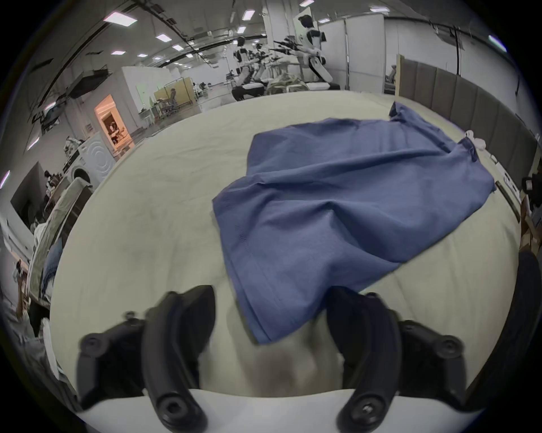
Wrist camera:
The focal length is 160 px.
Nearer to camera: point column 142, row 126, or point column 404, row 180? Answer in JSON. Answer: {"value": "point column 404, row 180"}
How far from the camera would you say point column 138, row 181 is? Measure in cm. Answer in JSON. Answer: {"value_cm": 30.5}
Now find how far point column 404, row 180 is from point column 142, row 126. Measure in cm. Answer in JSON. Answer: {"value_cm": 753.0}
